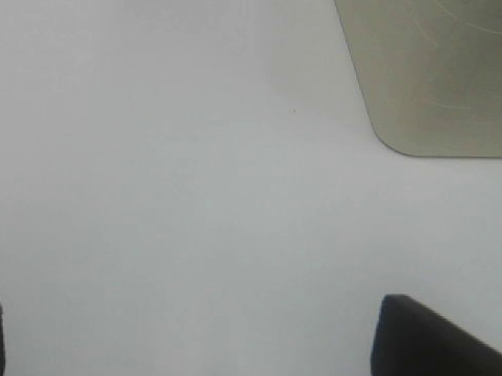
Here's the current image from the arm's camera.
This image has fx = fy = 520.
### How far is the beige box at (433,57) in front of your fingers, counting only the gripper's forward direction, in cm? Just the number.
24.9

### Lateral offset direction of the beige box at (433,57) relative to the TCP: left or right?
right

